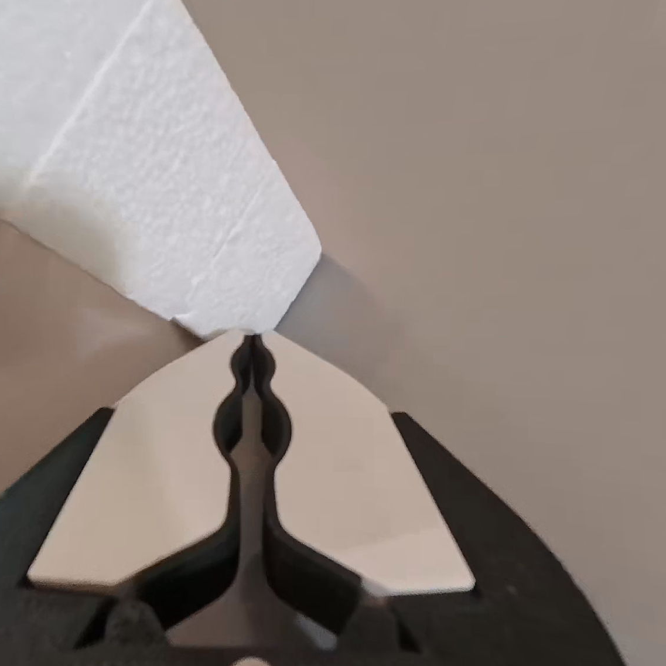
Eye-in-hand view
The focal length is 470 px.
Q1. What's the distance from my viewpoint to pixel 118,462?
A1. Approximately 3.0 inches

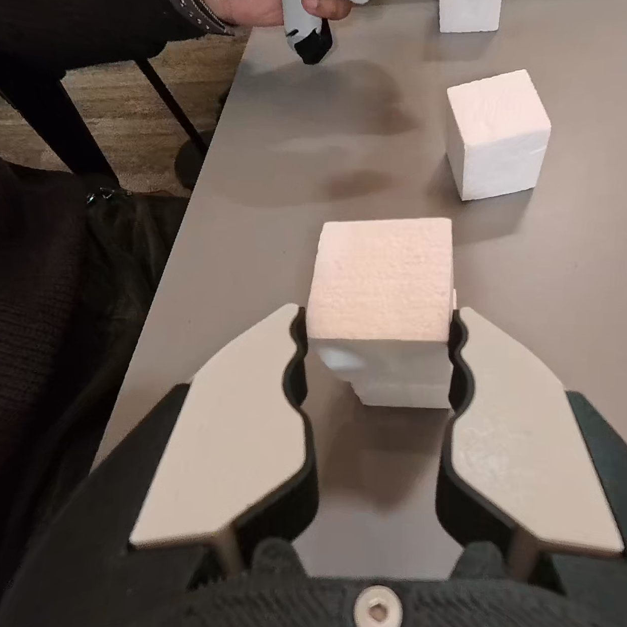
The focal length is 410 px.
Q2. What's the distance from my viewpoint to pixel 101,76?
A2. Approximately 72.0 inches

